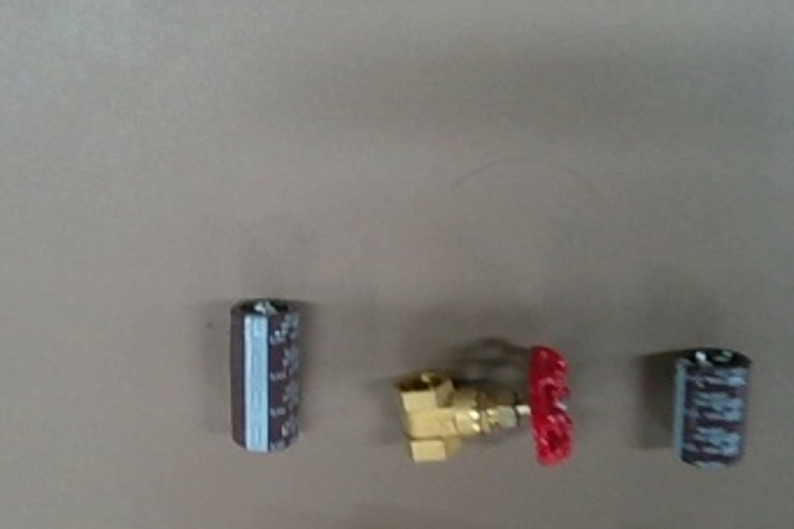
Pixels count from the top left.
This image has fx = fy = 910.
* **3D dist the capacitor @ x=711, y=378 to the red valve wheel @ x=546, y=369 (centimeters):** 7
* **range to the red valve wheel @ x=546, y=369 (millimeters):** 376
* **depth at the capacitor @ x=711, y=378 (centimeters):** 38
